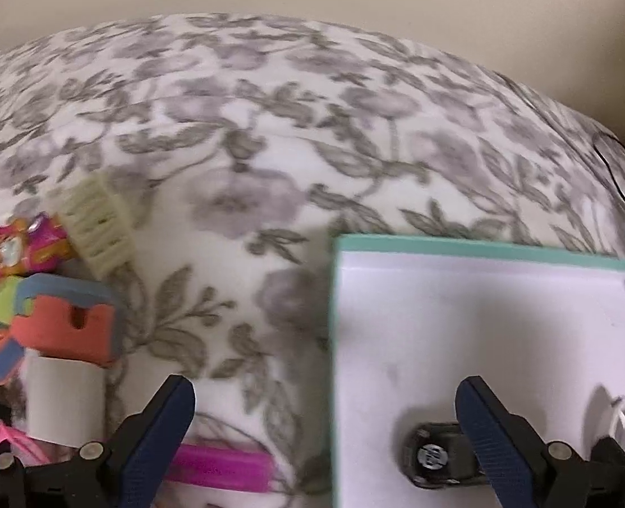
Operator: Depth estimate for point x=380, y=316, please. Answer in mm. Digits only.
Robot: 181
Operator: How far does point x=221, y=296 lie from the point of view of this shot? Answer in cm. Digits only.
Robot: 18.0
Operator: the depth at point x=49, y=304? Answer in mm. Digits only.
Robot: 141
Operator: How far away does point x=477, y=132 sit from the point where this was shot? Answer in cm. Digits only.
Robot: 27.8
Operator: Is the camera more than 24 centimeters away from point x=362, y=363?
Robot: No
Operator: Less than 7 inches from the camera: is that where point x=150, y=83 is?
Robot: No
